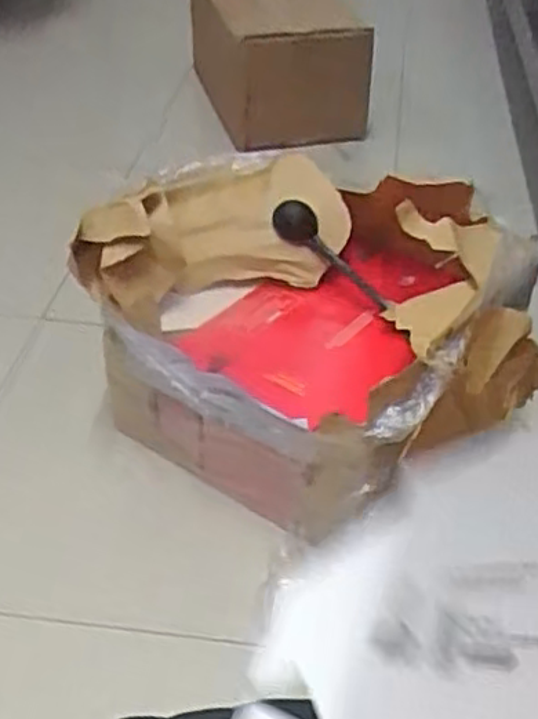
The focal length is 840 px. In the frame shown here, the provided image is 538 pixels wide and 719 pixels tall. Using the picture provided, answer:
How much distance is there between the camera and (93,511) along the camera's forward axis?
853mm

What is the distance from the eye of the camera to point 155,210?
2.494 feet

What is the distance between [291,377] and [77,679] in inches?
11.90

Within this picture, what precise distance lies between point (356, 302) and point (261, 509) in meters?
0.217

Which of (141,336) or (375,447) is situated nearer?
(375,447)

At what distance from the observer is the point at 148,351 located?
0.730m

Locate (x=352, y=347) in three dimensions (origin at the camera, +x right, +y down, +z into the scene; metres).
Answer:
(0.074, -0.010, 0.748)

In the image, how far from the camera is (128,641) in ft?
2.138

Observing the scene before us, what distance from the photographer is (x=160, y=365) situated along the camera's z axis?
726 mm

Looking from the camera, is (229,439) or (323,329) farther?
(323,329)

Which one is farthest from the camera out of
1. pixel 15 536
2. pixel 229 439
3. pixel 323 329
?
pixel 15 536

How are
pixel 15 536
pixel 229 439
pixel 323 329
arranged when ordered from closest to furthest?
pixel 229 439
pixel 323 329
pixel 15 536

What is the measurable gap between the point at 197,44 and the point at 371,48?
0.364m

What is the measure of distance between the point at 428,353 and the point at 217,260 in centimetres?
27.2

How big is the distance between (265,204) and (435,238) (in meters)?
0.200

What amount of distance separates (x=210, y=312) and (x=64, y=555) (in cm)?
29.6

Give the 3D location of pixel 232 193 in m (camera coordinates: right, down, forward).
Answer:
(-0.036, -0.162, 0.846)

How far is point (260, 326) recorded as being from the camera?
0.801m

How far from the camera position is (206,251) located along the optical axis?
2.734 ft

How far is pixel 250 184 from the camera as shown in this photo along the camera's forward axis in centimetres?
87.3

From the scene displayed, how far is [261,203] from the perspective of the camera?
2.794 feet

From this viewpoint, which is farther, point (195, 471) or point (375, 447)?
point (195, 471)

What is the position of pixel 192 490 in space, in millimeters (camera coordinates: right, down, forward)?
(-73, 125, 793)
